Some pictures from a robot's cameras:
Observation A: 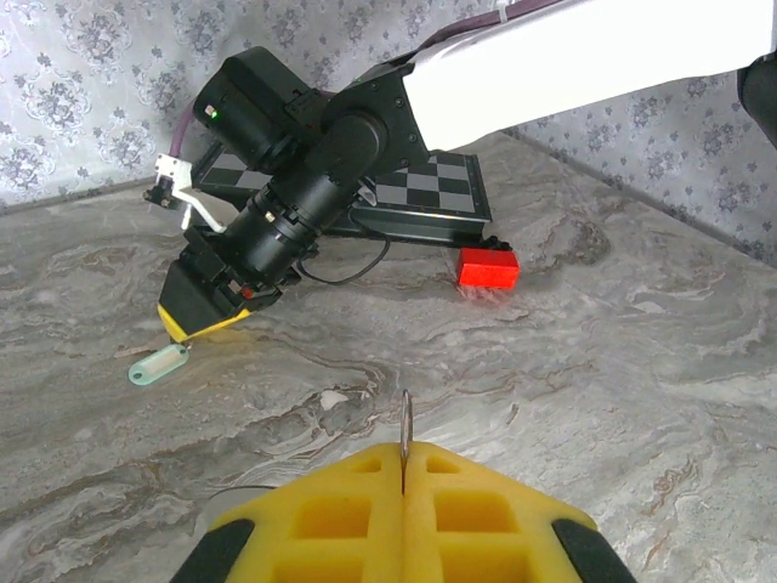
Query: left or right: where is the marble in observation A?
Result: right
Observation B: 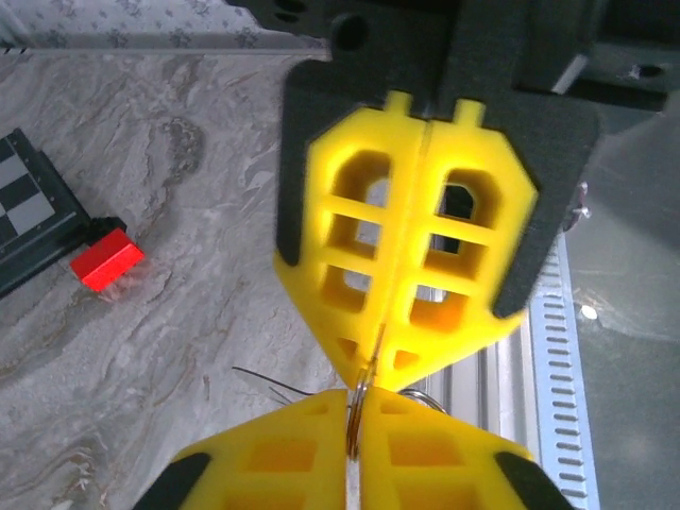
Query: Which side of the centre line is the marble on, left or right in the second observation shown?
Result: left
